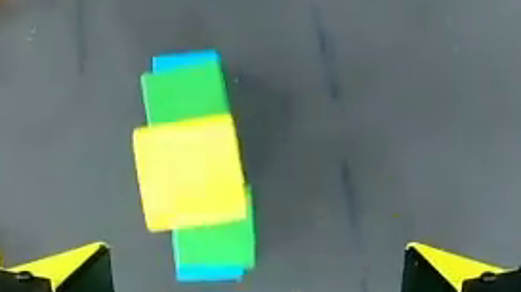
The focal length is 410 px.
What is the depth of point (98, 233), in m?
0.197
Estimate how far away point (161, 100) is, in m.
0.145
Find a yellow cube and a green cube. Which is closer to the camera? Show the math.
Yellow cube: at (189, 165), depth ≈ 11.5 cm
Green cube: at (189, 92), depth ≈ 14.6 cm
Compare the depths: 11.5 < 14.6
Closer to the camera: yellow cube
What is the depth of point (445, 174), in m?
0.205
